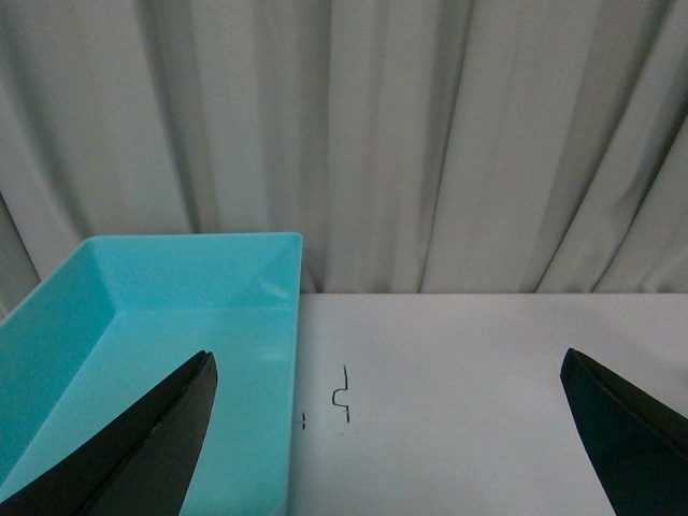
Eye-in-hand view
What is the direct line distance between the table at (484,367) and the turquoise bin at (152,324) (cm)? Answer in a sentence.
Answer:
The Euclidean distance from the table at (484,367) to the turquoise bin at (152,324) measures 38.1 cm.
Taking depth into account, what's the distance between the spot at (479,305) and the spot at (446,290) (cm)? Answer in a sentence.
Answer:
A straight line from the spot at (479,305) to the spot at (446,290) would be 4.6 cm long.
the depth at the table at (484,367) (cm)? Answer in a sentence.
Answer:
The camera depth at the table at (484,367) is 45.8 cm.
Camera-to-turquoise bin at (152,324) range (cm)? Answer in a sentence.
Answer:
The distance from the camera to the turquoise bin at (152,324) comes out to 50.4 cm.
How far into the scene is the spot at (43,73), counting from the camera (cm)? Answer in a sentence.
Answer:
From the viewpoint of this photo, the spot at (43,73) is 40.7 cm away.
